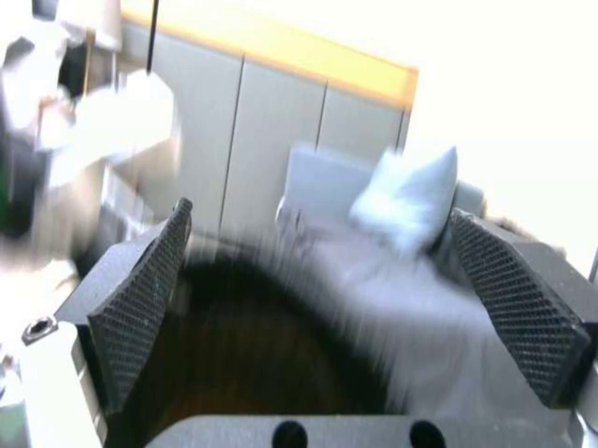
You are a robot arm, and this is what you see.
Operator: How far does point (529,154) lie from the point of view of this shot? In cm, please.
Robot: 107.4 cm
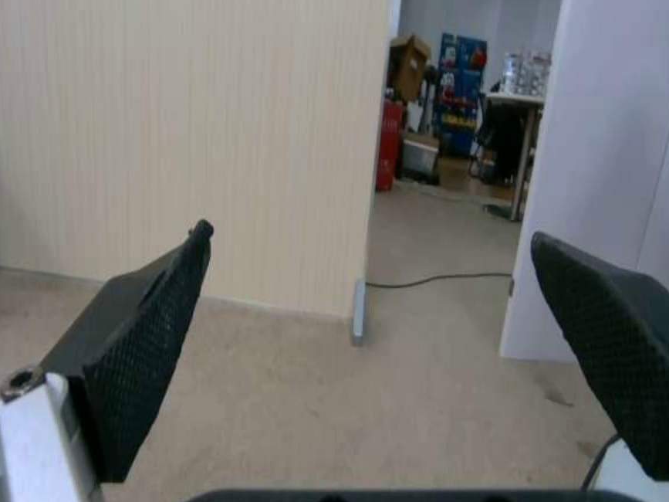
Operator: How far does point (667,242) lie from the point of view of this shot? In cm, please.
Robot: 105.8 cm
